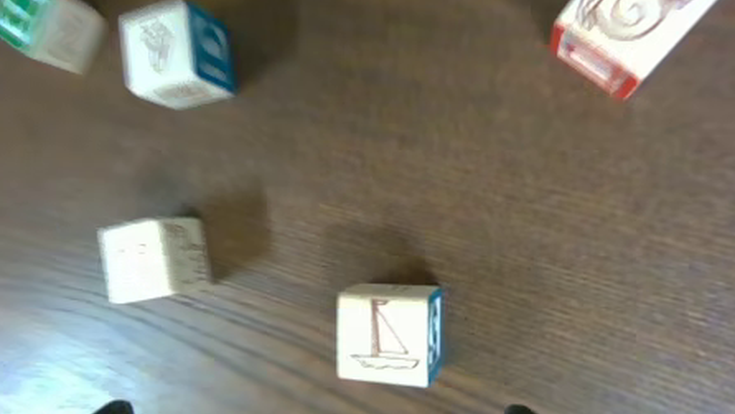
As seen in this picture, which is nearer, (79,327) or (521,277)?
(521,277)

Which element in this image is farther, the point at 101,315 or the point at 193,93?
the point at 101,315

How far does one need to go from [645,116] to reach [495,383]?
10.4cm

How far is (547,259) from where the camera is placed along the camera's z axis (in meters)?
0.191

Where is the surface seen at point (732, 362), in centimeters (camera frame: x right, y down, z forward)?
(11.4, 4.9, 17.6)

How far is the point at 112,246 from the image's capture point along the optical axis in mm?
206

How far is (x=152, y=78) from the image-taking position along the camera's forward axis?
0.203 metres

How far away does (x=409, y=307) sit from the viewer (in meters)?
0.172

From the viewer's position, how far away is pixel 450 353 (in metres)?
0.199

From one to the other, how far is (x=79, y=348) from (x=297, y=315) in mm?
119

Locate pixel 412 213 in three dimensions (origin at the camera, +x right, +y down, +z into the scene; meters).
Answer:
(0.017, 0.003, 0.205)

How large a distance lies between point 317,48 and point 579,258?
0.413 feet

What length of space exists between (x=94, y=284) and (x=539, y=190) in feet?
0.665

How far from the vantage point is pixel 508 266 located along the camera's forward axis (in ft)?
0.639

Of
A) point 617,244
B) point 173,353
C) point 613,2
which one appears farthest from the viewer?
point 173,353

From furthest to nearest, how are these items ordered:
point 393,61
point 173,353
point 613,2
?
point 173,353 → point 393,61 → point 613,2

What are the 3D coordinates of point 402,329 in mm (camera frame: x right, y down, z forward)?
(11, 39, 172)

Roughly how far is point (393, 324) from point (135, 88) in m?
0.135

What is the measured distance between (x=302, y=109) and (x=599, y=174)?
0.112 m

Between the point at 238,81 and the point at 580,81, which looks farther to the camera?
the point at 238,81

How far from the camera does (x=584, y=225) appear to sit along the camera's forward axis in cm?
18.9

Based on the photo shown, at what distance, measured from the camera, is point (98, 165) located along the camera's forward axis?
246 millimetres

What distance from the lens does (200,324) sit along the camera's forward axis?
228 mm
